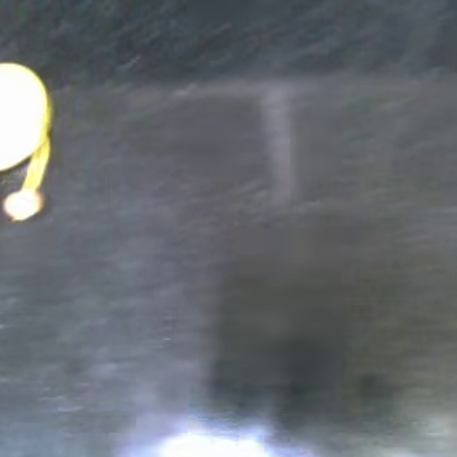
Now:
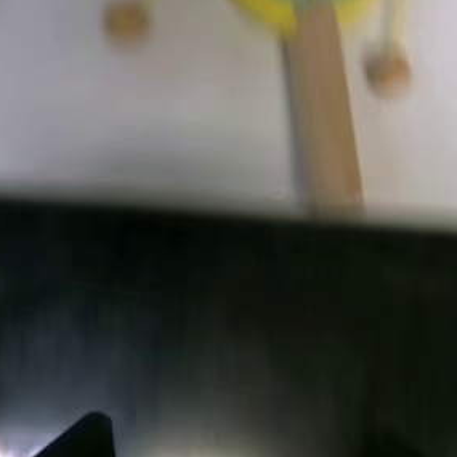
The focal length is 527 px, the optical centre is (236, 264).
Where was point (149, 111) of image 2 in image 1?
out of view
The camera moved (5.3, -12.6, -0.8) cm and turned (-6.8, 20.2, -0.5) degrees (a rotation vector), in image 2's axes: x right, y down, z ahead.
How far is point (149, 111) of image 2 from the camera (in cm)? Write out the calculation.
In image 1: out of view, so can't triangulate
Depth ≈ 23.3 cm
